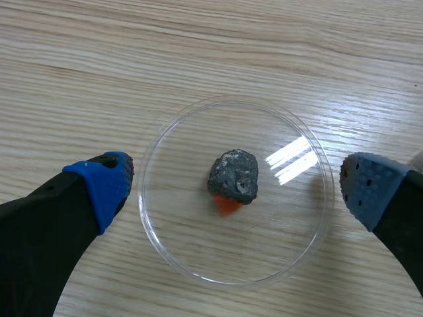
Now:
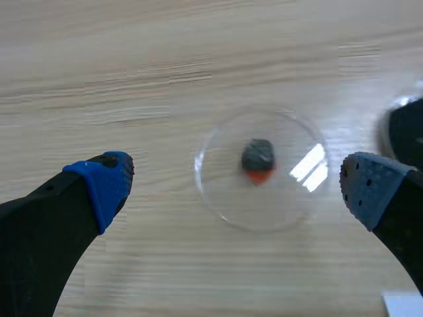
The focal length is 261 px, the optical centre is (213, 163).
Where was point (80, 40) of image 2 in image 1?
out of view
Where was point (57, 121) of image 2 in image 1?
out of view
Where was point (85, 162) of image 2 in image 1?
on the gripper
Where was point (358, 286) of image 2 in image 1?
out of view
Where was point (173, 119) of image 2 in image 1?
[130, 85]
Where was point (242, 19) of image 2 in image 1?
out of view
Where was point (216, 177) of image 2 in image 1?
[169, 187]
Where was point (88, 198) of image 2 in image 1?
on the gripper
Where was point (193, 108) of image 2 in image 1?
[163, 77]
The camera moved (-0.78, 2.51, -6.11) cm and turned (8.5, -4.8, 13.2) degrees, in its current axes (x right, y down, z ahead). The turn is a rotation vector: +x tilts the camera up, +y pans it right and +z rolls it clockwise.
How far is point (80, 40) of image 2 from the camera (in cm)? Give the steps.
Same point in image 1: out of view, so can't triangulate
Estimated depth ≈ 27.1 cm
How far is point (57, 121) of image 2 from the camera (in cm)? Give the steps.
Same point in image 1: out of view, so can't triangulate
Estimated depth ≈ 23.8 cm
